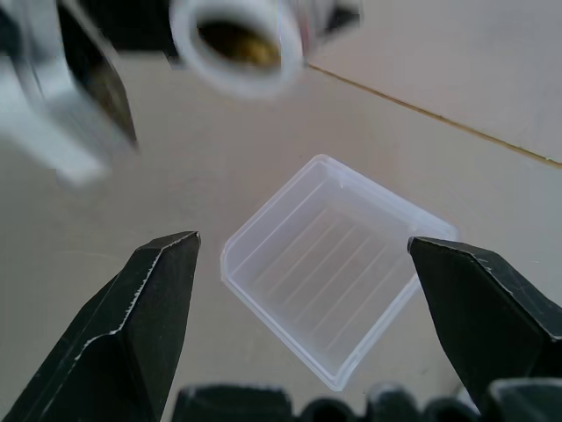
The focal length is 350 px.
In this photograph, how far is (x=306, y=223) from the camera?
0.847 feet

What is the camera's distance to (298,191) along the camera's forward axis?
23.5cm

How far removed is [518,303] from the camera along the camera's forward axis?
63 mm

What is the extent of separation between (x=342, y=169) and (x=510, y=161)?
0.420 feet

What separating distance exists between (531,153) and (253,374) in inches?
9.66

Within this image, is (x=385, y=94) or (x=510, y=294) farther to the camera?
(x=385, y=94)

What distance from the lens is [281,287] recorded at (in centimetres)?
23.7

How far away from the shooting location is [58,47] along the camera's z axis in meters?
0.087

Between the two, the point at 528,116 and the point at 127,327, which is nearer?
the point at 127,327

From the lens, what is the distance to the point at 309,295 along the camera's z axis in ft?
0.752

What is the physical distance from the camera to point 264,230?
0.758 ft

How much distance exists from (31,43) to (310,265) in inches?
7.61

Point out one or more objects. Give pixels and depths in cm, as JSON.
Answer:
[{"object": "box", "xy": [338, 282], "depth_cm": 23.0}]

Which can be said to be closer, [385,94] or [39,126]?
[39,126]

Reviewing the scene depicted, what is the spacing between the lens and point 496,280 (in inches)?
2.69

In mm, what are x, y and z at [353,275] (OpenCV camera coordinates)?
(50, 43, 230)

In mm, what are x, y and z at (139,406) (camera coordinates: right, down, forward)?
(-27, 38, 66)
